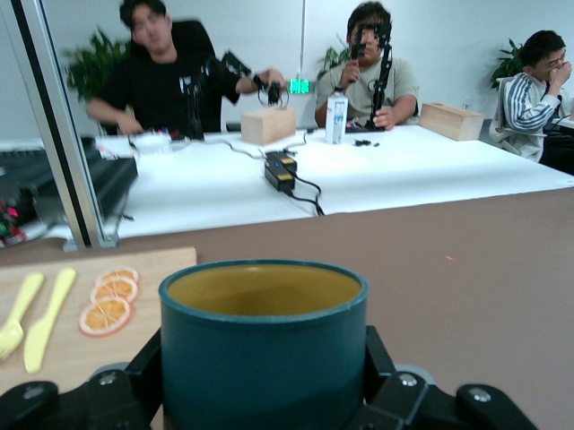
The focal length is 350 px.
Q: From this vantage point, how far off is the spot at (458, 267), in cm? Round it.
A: Around 56 cm.
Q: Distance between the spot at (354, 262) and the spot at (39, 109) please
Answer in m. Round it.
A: Around 0.51 m.
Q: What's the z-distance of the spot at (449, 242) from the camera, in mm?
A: Around 629 mm.
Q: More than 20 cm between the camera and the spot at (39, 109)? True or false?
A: True.
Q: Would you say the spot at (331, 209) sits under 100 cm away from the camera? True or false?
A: True.
